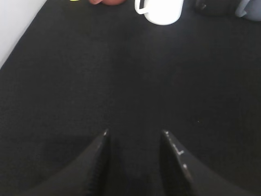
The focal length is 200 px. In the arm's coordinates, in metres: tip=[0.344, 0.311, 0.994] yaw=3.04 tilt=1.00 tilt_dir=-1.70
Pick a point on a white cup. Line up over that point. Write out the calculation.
White cup: at (163, 10)
Where the gripper would land: (125, 190)
Gap right in the image ≈ 0.069 m
Gap up in the image ≈ 0.340 m
Image right, in the arm's axes = (cos(yaw), sin(yaw)) = (cos(3.04), sin(3.04)) = (-0.995, 0.101)
Image up, in the arm's axes = (-sin(yaw), cos(yaw)) = (-0.101, -0.995)
Move = gap right × image right + gap up × image up = 0.069 × (-0.995, 0.101) + 0.340 × (-0.101, -0.995) = (-0.103, -0.331) m
Target = tip + move = (0.344, 0.311) + (-0.103, -0.331) = (0.241, -0.020) m
Distance to move = √((-0.103)² + (-0.331)²) = 0.347 m
Lined up to begin with (within 0.02 m)? 0.347 ≥ 0.02, so no
